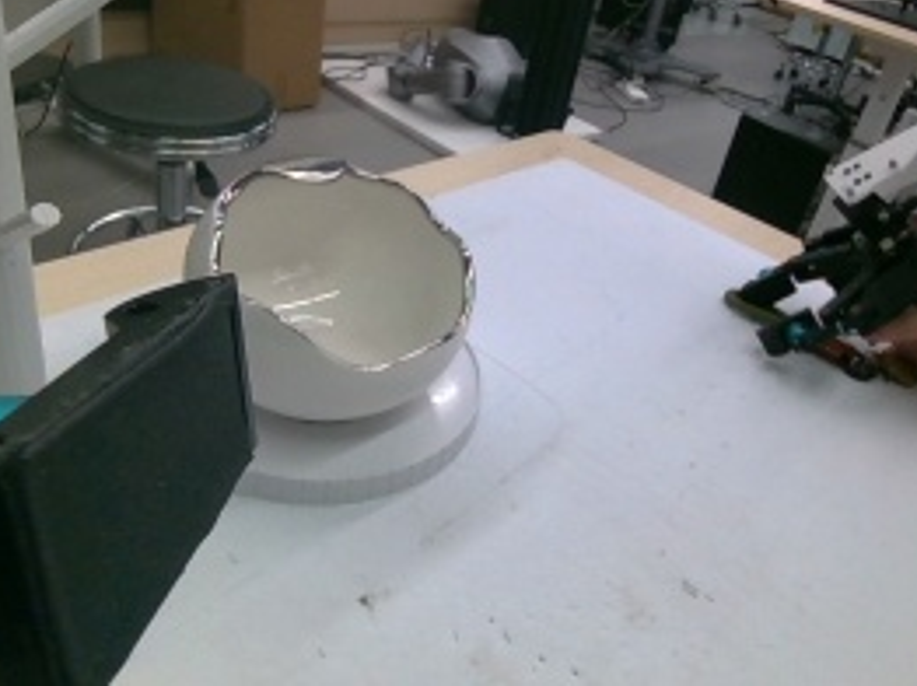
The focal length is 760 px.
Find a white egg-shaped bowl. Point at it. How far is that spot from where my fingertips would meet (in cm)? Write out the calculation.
Where the fingertips would meet: at (600, 316), depth ≈ 11.4 cm
White egg-shaped bowl: at (341, 257), depth ≈ 40.6 cm
Ahead = object depth − fingertip depth = 40.6 − 11.4 = 29.2 cm
Right of the fingertips ≈ -11.4 cm
Down from the fingertips ≈ -1.2 cm
Total distance = √(ahead² + right² + down²) = √(29.2² + (-11.4)² + (-1.2)²) = 31.4 cm
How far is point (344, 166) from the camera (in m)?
0.39
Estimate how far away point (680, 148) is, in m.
2.98
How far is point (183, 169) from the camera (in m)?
1.25
